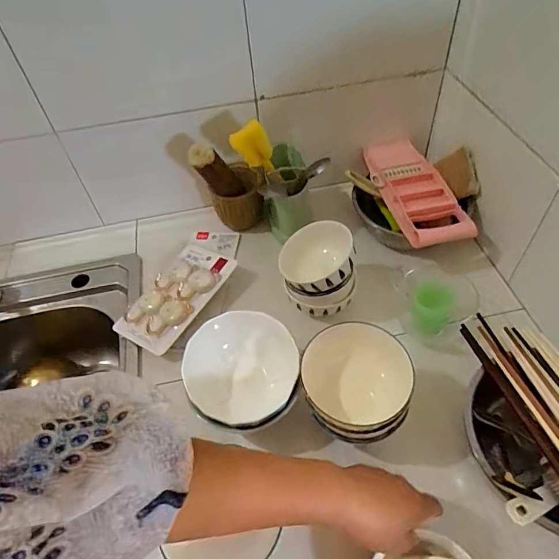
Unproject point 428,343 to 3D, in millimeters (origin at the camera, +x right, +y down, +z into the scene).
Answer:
(215, 92, 617)

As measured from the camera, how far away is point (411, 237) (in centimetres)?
64.8

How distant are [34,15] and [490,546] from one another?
0.850 meters

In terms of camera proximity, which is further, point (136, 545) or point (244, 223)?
point (244, 223)

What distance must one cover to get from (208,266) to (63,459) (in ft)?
1.530

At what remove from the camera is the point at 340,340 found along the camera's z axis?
1.706 ft

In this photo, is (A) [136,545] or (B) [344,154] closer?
(A) [136,545]

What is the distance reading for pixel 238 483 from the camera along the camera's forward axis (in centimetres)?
33.4

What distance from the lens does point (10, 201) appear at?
0.743 metres

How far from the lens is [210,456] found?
334 millimetres

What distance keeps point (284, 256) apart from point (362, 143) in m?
0.307

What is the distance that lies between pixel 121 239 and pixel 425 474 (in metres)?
0.666

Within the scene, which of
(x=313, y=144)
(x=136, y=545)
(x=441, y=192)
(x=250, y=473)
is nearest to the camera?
(x=136, y=545)

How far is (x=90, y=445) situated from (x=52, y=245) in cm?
64.3

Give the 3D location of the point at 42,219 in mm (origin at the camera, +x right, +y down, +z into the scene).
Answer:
(-438, -110, 791)

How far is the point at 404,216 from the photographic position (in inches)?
26.56

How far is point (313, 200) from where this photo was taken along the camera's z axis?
0.863 meters

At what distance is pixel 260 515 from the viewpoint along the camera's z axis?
0.338m

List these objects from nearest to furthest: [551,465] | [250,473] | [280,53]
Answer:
1. [250,473]
2. [551,465]
3. [280,53]

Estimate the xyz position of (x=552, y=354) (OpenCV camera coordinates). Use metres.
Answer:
(0.333, 0.092, 0.520)

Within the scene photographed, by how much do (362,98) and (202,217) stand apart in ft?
1.234

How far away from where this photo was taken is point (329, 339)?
0.517m

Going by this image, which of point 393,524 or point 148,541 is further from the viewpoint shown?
point 393,524
